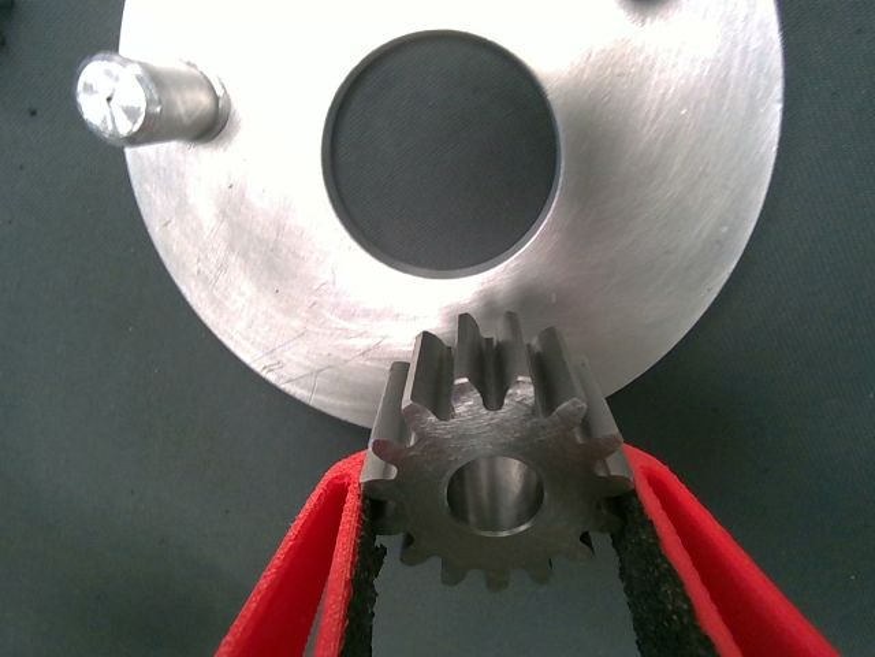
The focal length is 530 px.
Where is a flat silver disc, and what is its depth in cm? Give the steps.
Position in the image: (656, 204)
Opposite edges: (142, 213), (758, 213)
Size in the image = 758 - 142 = 616 px
Real size ≈ 13.3 cm
Distance from the camera = focal length · real size / size in the image = 530 · 13.3 / 616 = 11.4 cm
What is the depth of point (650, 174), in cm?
10.7
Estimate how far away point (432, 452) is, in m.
0.076
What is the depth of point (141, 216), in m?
0.122
